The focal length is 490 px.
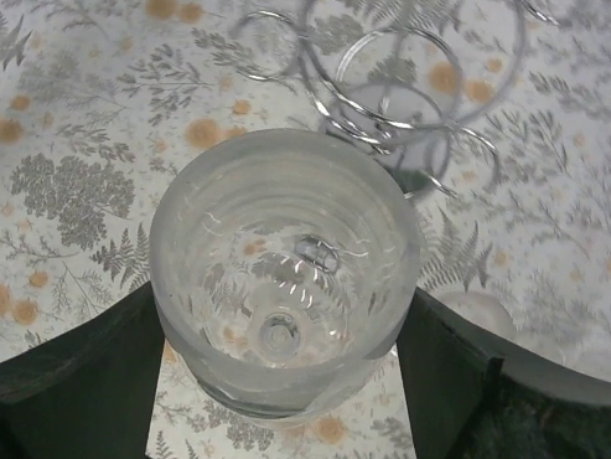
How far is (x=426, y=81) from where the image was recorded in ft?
1.863

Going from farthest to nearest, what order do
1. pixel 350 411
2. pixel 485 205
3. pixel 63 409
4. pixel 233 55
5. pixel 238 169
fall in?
pixel 233 55 → pixel 485 205 → pixel 350 411 → pixel 238 169 → pixel 63 409

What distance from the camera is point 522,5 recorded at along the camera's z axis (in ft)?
1.849

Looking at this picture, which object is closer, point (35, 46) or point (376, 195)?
point (376, 195)

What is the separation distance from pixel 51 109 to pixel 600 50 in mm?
650

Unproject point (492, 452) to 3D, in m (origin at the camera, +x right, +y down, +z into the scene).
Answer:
(0.031, 0.037, 0.081)

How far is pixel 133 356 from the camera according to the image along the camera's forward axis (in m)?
0.114

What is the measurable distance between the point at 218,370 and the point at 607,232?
52.8 cm

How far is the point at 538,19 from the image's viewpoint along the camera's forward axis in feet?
1.900

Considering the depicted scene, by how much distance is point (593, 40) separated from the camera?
572 mm

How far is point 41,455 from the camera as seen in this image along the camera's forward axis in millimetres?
71

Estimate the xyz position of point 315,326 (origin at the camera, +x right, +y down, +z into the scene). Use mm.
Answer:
(4, 36, 179)

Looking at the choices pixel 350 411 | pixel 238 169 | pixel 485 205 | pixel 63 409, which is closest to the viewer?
pixel 63 409

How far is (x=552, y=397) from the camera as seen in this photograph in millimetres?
67

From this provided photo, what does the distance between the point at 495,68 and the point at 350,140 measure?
19.5cm

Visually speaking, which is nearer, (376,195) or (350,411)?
(376,195)

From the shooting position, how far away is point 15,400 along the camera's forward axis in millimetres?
65

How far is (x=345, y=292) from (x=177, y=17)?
0.531m

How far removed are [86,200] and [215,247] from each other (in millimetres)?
449

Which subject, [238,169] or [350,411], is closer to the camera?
[238,169]

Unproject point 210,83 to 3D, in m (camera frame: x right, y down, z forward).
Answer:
(-0.114, -0.173, 0.574)

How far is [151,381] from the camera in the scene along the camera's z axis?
128 mm

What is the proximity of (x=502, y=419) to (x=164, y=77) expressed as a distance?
1.902 feet
